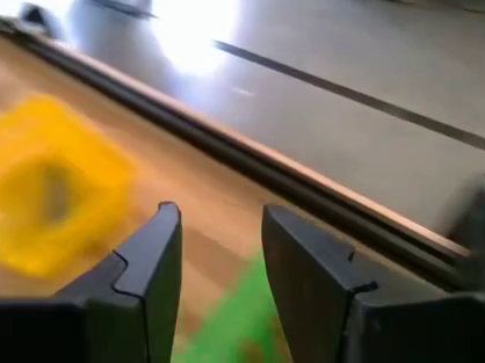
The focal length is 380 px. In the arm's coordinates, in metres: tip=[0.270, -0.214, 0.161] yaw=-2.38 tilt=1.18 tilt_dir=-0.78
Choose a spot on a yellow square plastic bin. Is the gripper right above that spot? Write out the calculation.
Yellow square plastic bin: at (36, 173)
Spot straight below the gripper: below the image
Error right in the image ≈ -0.175 m
Error up in the image ≈ 0.185 m
Image right, in the arm's axes = (cos(yaw), sin(yaw)) = (cos(-2.38), sin(-2.38)) = (-0.724, -0.690)
Image up, in the arm's axes = (-sin(yaw), cos(yaw)) = (0.690, -0.724)
Move = error right × image right + error up × image up = -0.175 × (-0.724, -0.690) + 0.185 × (0.690, -0.724) = (0.254, -0.013) m
New position = tip + move = (0.270, -0.214) + (0.254, -0.013) = (0.524, -0.227) m
Distance to move = √(0.254² + (-0.013)²) = 0.254 m
Lined up (within 0.02 m)? 0.254 ≥ 0.02, so no
